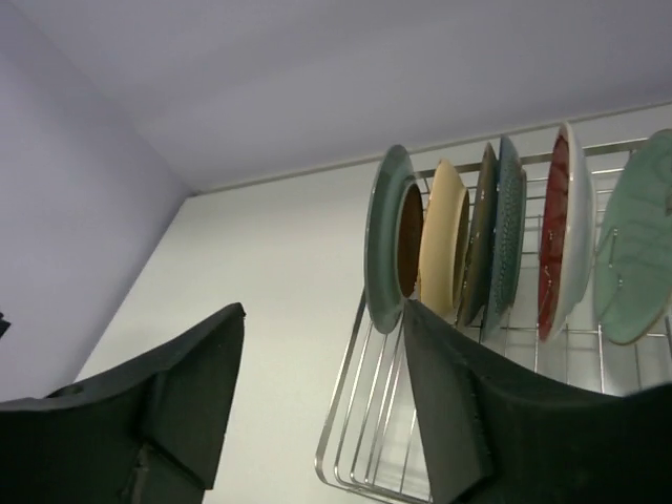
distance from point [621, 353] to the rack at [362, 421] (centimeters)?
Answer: Approximately 28.4 cm.
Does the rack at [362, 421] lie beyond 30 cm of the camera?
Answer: Yes
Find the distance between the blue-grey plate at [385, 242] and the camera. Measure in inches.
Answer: Estimated at 15.8 in.
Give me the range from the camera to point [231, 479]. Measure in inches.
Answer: It's 20.0 in away.
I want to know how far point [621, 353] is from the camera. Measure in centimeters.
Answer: Somewhere near 41.3 cm.
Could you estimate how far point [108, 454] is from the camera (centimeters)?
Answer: Around 6.2 cm.
